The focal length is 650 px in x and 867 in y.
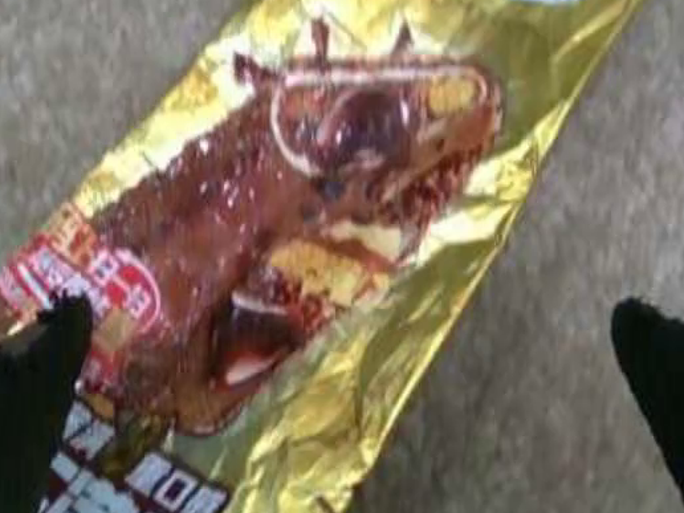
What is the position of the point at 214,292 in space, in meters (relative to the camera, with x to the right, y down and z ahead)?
(-0.023, 0.005, 0.115)

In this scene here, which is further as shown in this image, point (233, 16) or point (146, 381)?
point (233, 16)

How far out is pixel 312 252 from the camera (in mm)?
120

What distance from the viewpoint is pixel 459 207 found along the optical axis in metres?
0.126

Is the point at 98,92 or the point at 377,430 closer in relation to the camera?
the point at 377,430

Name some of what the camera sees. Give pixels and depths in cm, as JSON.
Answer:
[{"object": "flat gold-brown foil snack wrapper", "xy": [292, 226], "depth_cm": 12.2}]

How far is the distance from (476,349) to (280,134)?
2.00 inches

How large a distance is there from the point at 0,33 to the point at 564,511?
0.135 m

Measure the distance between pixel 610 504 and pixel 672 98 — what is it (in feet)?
0.269

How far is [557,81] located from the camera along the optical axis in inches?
5.44

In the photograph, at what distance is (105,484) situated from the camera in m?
0.099

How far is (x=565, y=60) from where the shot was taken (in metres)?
0.140

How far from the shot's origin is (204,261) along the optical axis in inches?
4.61

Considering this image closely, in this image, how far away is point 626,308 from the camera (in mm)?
124

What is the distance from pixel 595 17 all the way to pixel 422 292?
0.064 metres

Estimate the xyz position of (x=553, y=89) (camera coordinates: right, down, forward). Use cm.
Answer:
(4.3, -2.5, 13.7)

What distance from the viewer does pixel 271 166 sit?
0.413ft
